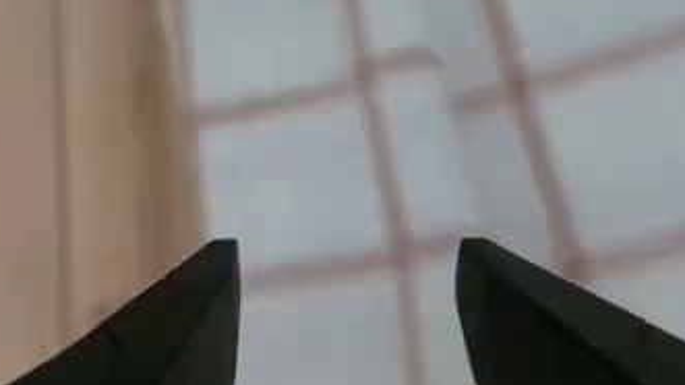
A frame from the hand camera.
Query: Along the viewing direction, how far away is the spot at (423, 261)? In cm, please.
Result: 21.3
Query: Distance from camera to the spot at (636, 307): does it exceed 44 centimeters? (Y/N)
Result: N
Query: Guess how far the spot at (116, 193) is from the lens. In cm, please.
Result: 24.8
